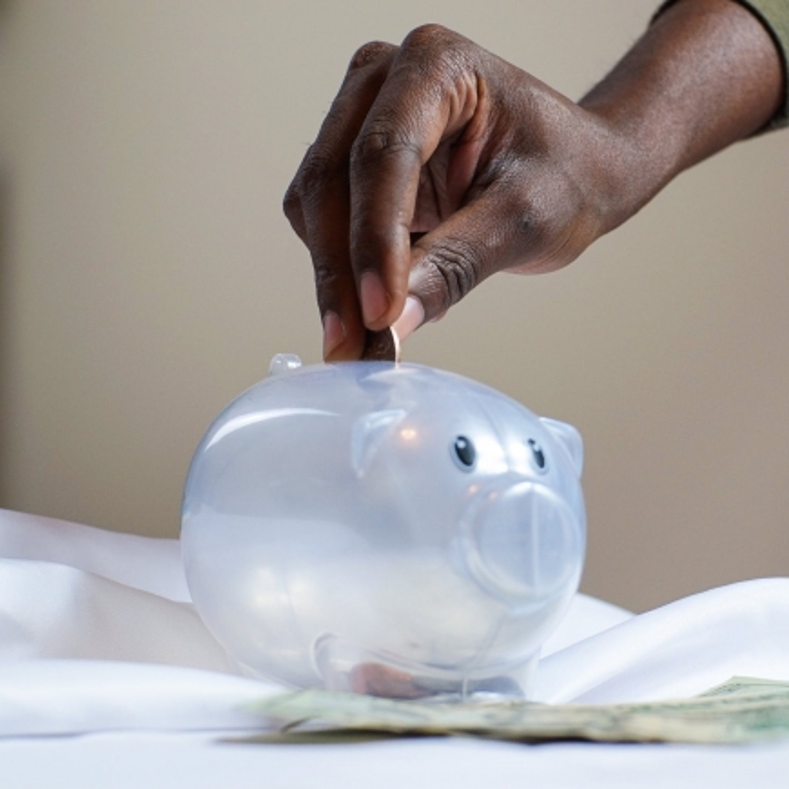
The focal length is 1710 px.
Along the viewing direction, how far away is the point at (555, 133), in cm?
68.7
What depth does the camera see the piggy bank @ (385, 532) at, in cm?
46.8
Depth estimate for the point at (303, 534), please. Answer in cm.
47.2
In the actual world, the piggy bank @ (385, 532) is how far from the point at (303, 534), in cm?
2.3
